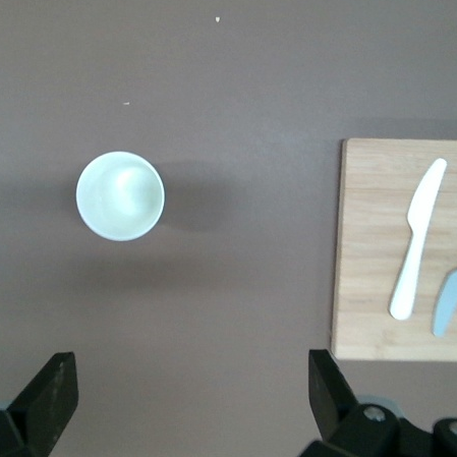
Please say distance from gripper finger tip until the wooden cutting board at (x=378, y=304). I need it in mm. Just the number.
317

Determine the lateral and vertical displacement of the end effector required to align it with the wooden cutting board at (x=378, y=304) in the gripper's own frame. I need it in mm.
185 right, then 67 down

